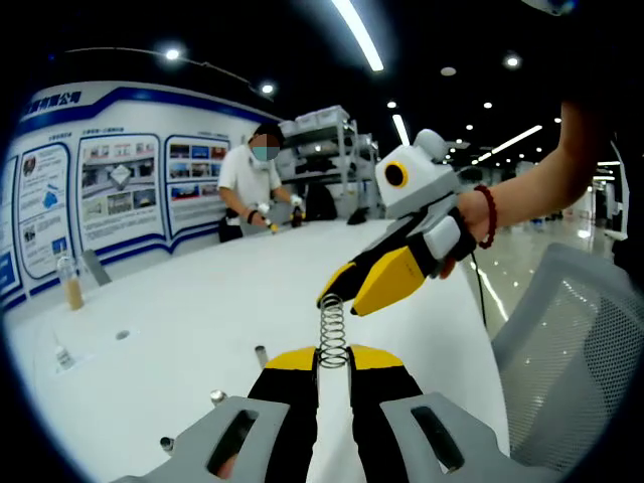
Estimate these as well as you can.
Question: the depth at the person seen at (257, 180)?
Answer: Its depth is about 144 cm.

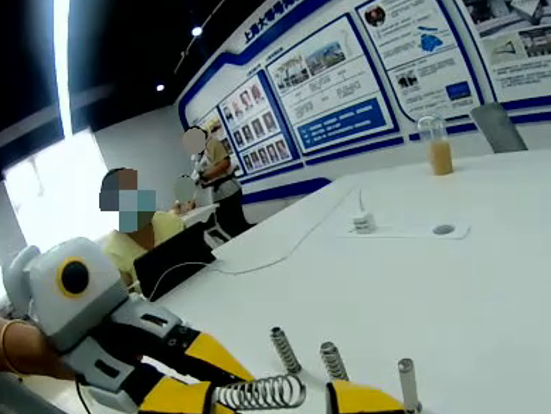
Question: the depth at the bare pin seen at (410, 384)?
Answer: Its depth is about 17 cm.

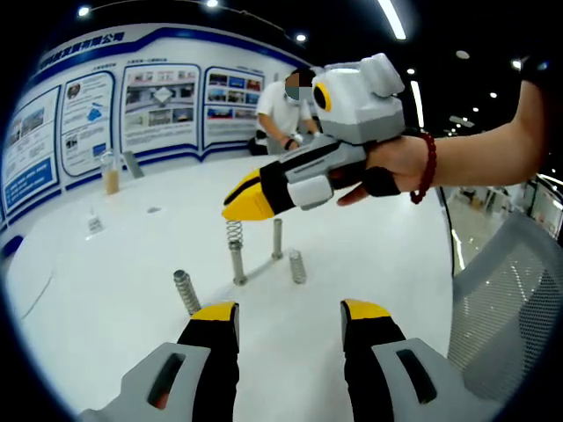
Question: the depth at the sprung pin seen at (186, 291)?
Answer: Its depth is about 14 cm.

